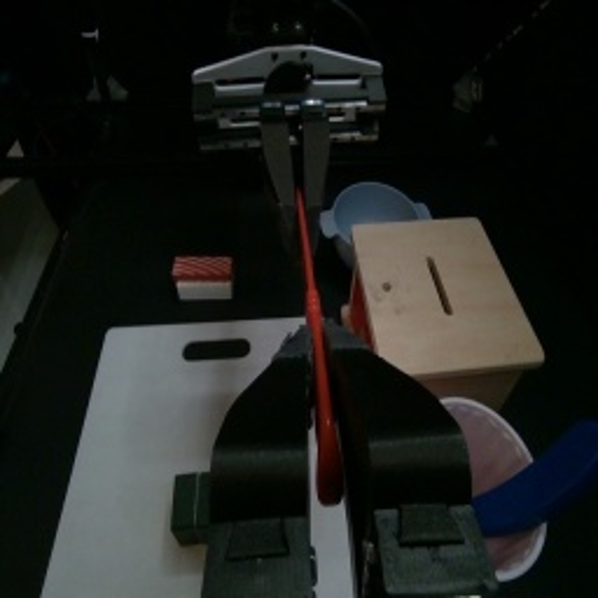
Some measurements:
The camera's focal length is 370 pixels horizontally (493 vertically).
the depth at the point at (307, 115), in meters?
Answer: 0.242 m
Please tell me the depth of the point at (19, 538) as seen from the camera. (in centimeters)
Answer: 31.7 cm
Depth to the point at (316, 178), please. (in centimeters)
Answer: 23.6 cm
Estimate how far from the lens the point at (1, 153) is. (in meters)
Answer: 0.550 m
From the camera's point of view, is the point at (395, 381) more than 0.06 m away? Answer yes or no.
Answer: yes
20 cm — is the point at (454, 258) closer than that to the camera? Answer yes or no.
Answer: no
